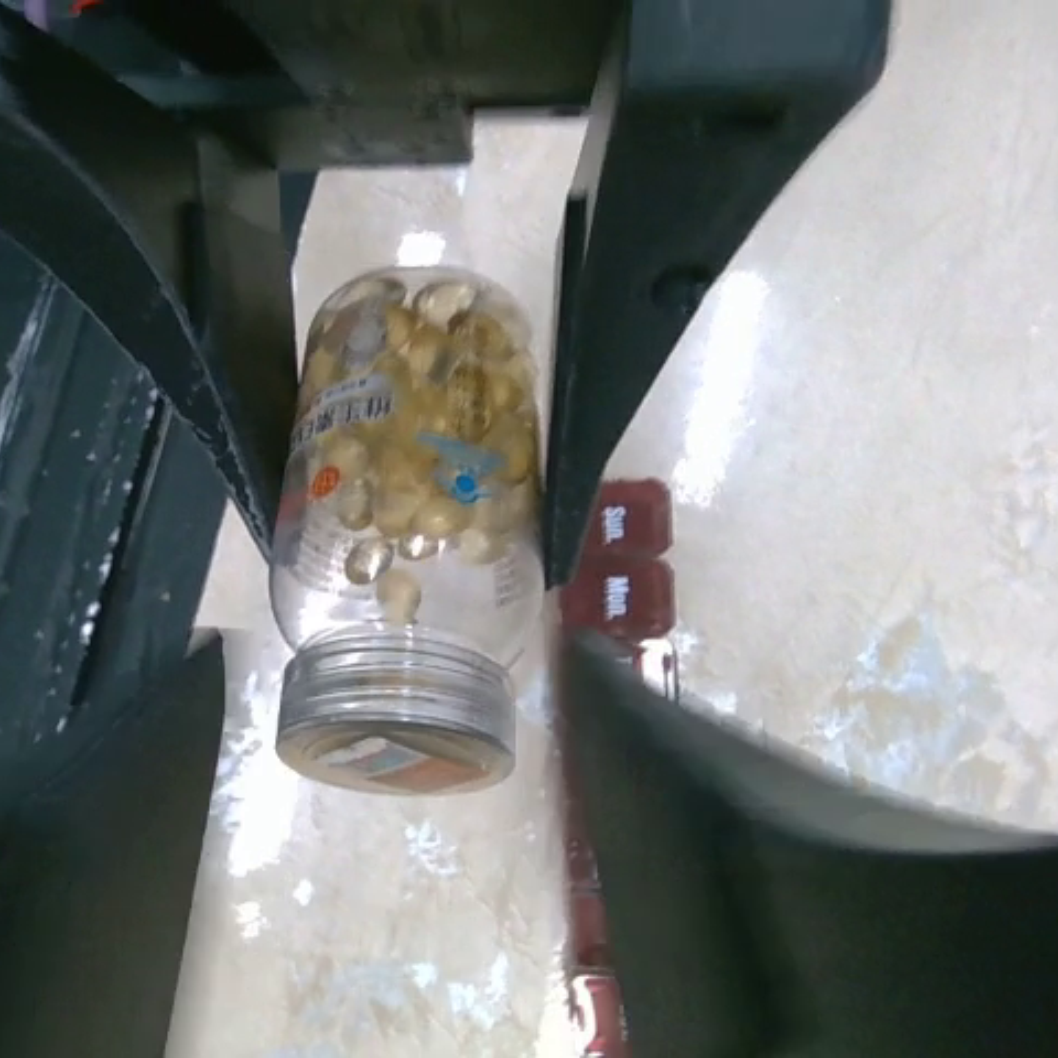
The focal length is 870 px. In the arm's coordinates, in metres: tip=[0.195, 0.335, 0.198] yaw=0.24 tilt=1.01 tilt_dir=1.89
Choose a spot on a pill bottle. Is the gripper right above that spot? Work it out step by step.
Pill bottle: pixel (408, 567)
Going straight down, the gripper lands at: (395, 646)
Gap right in the picture ~ 0.003 m
Gap up in the picture ~ 0.013 m
Picture right, in the arm's axes = (cos(yaw), sin(yaw)) = (cos(0.24), sin(0.24)) = (0.971, 0.238)
Picture up, in the arm's axes = (-sin(yaw), cos(yaw)) = (-0.238, 0.971)
Move = gap right * picture right + gap up * picture up = 0.003 * (0.971, 0.238) + 0.013 * (-0.238, 0.971) = (0.000, 0.013) m
Goal = tip + move = (0.195, 0.335) + (0.000, 0.013) = (0.195, 0.348) m
Distance to move = sqrt(0.000**2 + 0.013**2) = 0.013 m
Lined up (within 0.02 m)? 0.013 < 0.02, so yes
